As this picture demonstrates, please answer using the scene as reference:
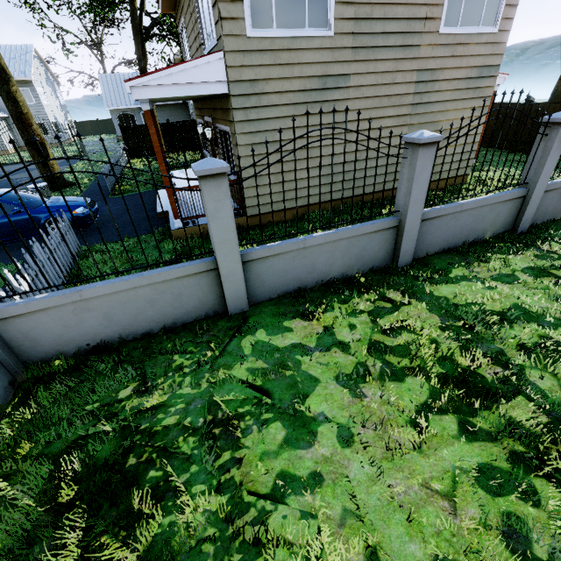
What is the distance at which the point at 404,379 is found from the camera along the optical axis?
11.2 feet

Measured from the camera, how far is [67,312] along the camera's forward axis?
3.84 m

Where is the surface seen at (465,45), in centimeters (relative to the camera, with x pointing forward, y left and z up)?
(745, -490, 625)

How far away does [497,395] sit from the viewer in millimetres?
2947

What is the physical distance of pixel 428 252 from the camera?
585cm

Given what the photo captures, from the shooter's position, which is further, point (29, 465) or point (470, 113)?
point (470, 113)

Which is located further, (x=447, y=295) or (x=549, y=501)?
(x=447, y=295)

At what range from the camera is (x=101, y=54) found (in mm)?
36812

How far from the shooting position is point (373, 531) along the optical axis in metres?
2.26

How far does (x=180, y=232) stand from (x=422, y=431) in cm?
657

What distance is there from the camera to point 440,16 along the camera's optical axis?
6867mm

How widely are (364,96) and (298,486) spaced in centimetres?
829

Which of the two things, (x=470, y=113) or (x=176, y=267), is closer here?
(x=176, y=267)

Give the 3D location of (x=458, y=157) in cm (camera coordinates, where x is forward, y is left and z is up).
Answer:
(921, -583, 404)

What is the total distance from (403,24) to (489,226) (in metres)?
5.20

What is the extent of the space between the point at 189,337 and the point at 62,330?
1.71 metres

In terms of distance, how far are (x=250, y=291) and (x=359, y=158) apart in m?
5.61

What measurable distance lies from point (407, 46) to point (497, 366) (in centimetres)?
772

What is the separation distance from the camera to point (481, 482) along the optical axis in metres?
2.48

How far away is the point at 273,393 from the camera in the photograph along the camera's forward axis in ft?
11.1

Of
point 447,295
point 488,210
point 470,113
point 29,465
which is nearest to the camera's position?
point 29,465

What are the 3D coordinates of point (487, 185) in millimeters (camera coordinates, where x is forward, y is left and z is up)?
(9320, -6888, 3160)

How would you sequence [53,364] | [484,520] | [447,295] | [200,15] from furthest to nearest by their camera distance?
1. [200,15]
2. [447,295]
3. [53,364]
4. [484,520]
